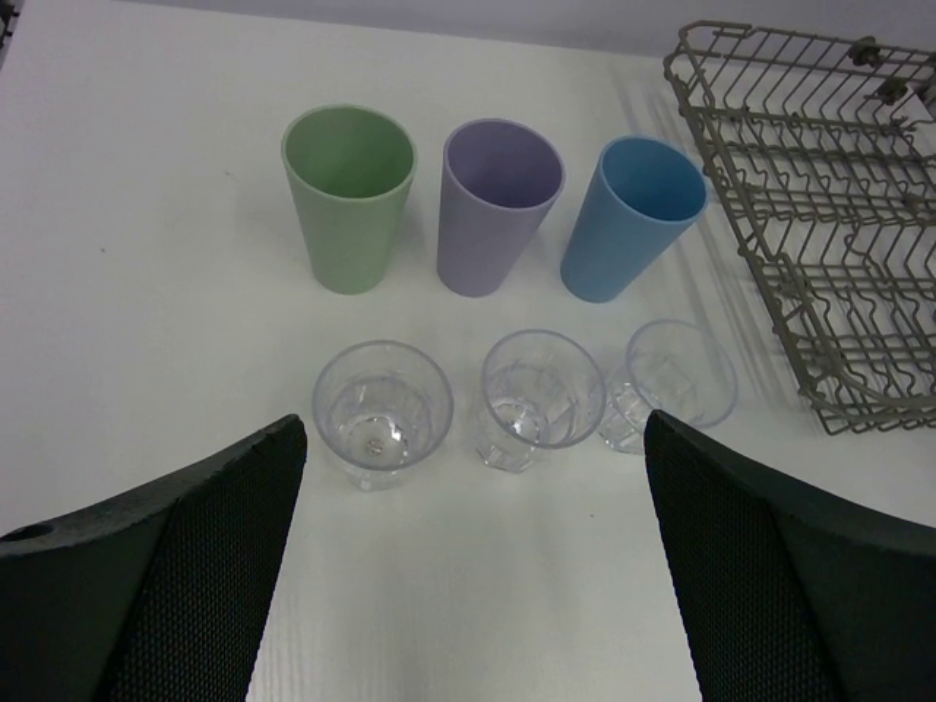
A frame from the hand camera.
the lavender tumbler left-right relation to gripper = right
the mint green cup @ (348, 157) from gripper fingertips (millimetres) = 331
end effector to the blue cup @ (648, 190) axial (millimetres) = 323
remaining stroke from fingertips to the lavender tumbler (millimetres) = 315
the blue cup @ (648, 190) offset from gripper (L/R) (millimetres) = 144 right
